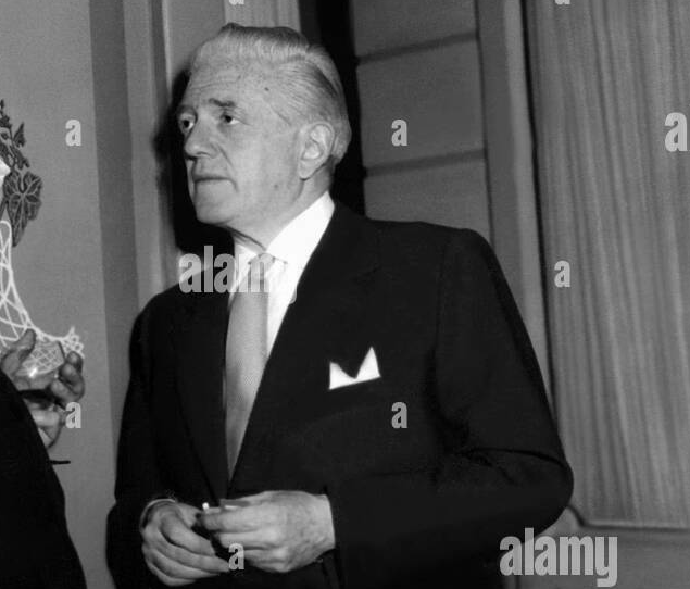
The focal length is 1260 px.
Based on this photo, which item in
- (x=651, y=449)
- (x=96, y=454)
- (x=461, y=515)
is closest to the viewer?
(x=461, y=515)

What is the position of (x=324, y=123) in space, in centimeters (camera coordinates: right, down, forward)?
(-3, -25, 189)

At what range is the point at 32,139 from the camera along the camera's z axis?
79.6 inches

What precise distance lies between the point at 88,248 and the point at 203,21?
0.49 meters

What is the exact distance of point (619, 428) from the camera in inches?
119

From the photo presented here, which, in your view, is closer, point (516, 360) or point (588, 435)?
point (516, 360)

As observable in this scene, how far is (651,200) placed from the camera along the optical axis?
299cm

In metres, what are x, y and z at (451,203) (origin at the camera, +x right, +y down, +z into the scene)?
(0.28, -0.24, 3.41)

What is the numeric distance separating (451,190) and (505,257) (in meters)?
0.29

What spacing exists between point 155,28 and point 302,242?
23.3 inches

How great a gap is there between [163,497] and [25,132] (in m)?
0.64

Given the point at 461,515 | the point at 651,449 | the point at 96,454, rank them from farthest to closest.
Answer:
the point at 651,449, the point at 96,454, the point at 461,515

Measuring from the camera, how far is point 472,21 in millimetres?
3394

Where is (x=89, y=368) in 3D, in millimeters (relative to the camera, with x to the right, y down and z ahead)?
(-425, 124, 2072)

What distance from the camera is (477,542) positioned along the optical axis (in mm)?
1725

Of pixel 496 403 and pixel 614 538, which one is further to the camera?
pixel 614 538

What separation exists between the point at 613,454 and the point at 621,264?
0.45m

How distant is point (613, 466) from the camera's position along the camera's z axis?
9.94 ft

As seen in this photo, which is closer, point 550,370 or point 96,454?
point 96,454

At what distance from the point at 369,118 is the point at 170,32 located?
143cm

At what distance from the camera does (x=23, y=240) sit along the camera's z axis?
6.53 feet

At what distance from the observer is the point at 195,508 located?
1.77 m

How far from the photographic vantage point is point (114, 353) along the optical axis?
6.95 feet
